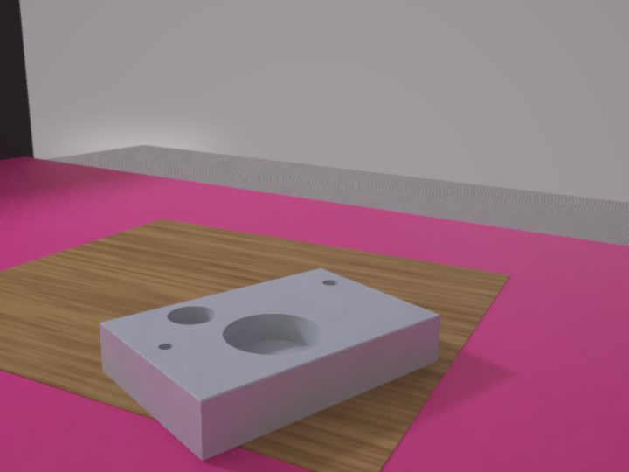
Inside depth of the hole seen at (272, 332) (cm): 1.2cm
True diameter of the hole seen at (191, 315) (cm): 1.9cm
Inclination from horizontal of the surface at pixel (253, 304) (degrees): 0°
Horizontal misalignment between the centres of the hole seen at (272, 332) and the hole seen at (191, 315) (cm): 3.7cm
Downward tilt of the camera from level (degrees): 16°
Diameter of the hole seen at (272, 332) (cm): 3.8cm
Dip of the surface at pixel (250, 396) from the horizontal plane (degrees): 90°
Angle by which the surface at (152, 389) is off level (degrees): 90°
